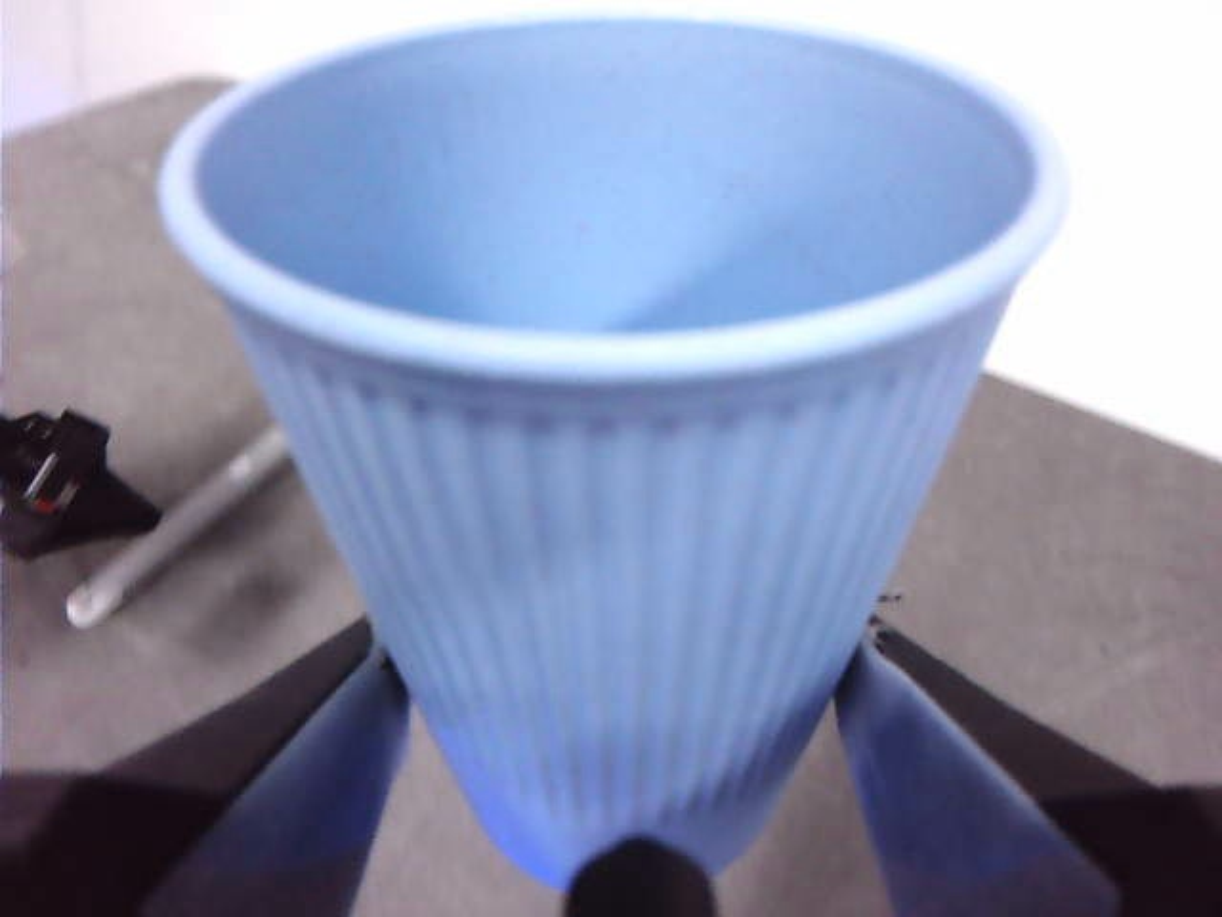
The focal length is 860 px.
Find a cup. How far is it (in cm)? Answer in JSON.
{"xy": [617, 306], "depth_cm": 12.4}
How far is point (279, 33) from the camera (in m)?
0.921
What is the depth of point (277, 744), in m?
0.086
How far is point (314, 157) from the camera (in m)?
0.091
